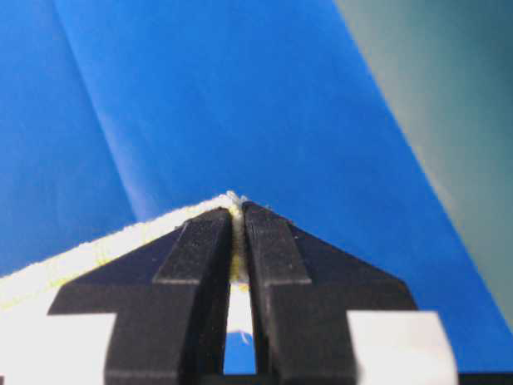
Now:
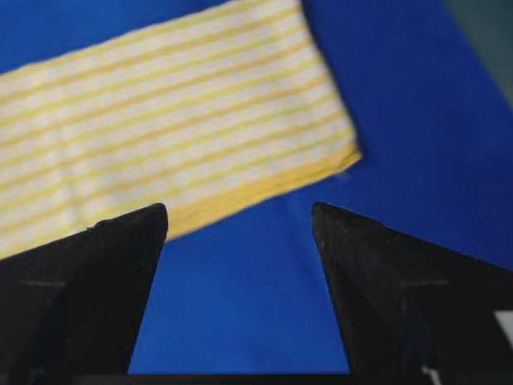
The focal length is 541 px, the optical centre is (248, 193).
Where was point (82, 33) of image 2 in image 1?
out of view
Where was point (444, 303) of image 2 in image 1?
on the gripper
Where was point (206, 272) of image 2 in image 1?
out of view
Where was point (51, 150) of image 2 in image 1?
out of view
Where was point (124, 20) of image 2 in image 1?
out of view
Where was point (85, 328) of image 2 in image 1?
on the gripper
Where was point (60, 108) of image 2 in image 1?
out of view
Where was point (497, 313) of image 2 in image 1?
on the gripper
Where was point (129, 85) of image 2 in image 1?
out of view
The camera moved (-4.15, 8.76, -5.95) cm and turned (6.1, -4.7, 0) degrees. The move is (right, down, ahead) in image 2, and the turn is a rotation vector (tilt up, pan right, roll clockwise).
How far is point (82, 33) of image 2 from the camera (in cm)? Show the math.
Same point in image 1: out of view, so can't triangulate
Depth by eye ≈ 35.7 cm
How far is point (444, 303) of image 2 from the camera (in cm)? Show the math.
Same point in image 1: it moves with the camera, so can't triangulate
Depth by eye ≈ 8.2 cm
